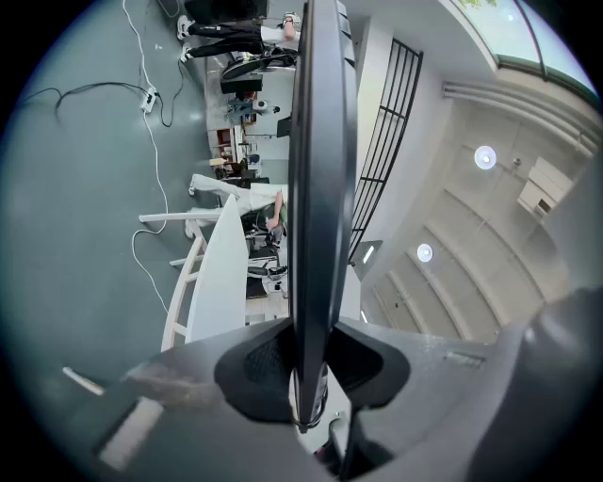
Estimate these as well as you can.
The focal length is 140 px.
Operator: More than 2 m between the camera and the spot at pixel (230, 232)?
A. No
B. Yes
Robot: A
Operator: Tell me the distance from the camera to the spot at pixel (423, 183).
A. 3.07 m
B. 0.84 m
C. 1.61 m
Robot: A
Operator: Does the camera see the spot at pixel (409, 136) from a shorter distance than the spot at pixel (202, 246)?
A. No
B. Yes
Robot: A
